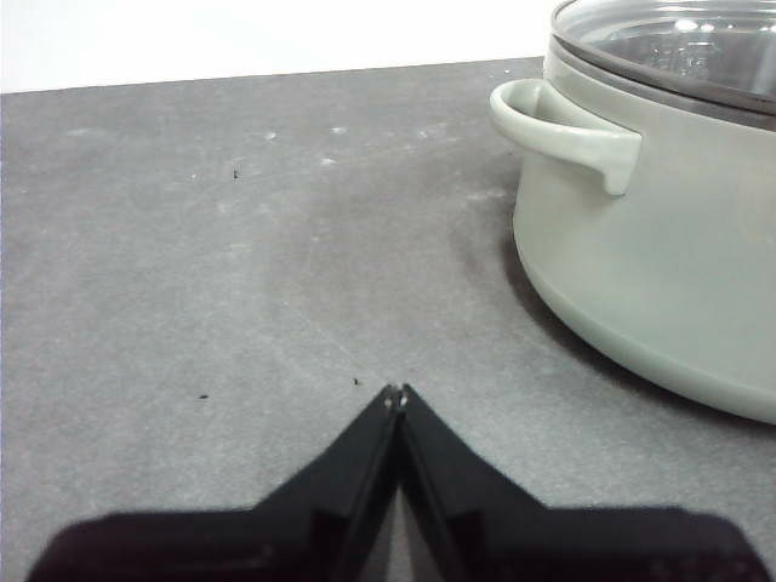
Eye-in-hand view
**Question:** Cropping slivers off the image's lower edge, which object is lost sooner, the lid or the pot handle?
**Answer:** the pot handle

**Question:** A laser rangefinder at the camera fires one pulse that strikes both the pot handle and the lid. Does the reflection off the pot handle come back later?
**Answer:** no

**Question:** After turning this image 90 degrees to the left, is the pot handle in the top or bottom half?
**Answer:** top

**Question:** Moving straight at a fixed speed, which of the lid or the pot handle would take the camera more seconds to touch?
**Answer:** the lid

**Question:** Is the lid closer to the image's right edge than to its left edge?
**Answer:** yes

